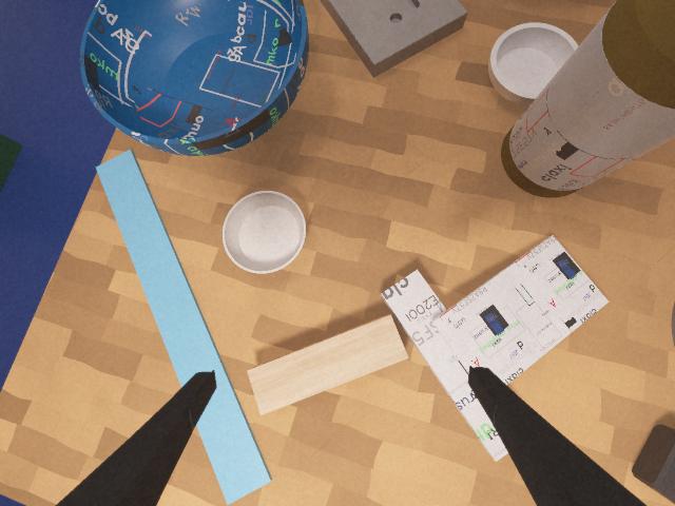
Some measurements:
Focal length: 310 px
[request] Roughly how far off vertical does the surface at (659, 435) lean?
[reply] 0 degrees
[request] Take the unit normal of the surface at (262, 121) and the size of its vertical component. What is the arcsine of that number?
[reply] 5 degrees
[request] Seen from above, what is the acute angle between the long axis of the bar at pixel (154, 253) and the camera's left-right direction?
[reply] 62 degrees
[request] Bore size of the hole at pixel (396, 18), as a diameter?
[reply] 1.0 centimeters
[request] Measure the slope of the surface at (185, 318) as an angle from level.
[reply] 0 degrees
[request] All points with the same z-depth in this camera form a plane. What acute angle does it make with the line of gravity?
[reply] 79 degrees
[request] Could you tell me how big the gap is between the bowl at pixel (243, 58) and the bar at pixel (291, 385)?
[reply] 15.2 centimeters
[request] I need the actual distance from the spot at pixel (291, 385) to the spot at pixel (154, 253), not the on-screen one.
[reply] 15.3 centimeters
